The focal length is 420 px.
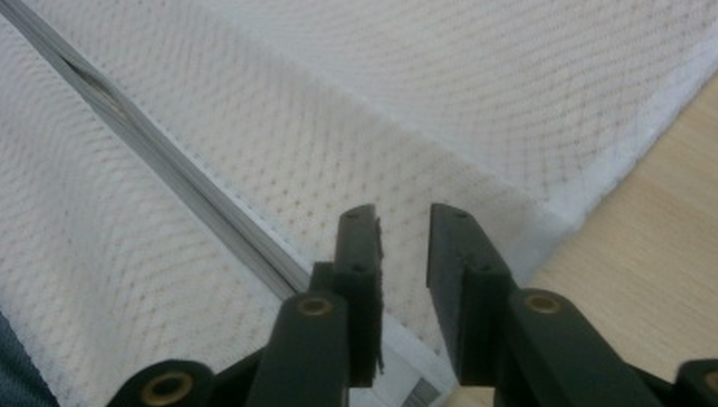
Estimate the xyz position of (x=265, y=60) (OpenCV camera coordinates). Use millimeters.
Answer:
(-43, -66, 195)

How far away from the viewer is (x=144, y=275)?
0.545ft

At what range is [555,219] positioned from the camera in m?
0.146

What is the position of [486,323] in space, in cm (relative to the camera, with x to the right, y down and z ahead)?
(2.2, 2.1, 7.1)

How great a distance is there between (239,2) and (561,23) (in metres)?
0.153

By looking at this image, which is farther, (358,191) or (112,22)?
(112,22)

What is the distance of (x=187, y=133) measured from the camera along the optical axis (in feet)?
0.630

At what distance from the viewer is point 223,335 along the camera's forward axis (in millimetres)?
151

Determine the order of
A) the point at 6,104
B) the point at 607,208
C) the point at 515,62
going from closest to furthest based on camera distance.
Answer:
the point at 607,208
the point at 515,62
the point at 6,104

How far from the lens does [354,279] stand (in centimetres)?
7.3

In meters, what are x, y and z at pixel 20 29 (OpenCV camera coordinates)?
(-0.184, -0.094, 0.229)

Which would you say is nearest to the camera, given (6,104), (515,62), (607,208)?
(607,208)

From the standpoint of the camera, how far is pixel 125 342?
0.158 meters

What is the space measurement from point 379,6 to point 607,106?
10.9 cm

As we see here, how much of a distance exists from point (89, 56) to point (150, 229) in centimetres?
11.2

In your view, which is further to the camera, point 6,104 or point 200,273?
point 6,104

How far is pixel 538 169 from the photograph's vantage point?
0.157 m

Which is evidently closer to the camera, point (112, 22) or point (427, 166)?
point (427, 166)

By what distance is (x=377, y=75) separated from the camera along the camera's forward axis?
185 mm

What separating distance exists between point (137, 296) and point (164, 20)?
0.141 metres

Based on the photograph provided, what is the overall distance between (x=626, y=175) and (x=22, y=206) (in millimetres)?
256

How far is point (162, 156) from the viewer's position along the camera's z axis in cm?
18.9

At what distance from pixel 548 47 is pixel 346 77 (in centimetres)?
8.7
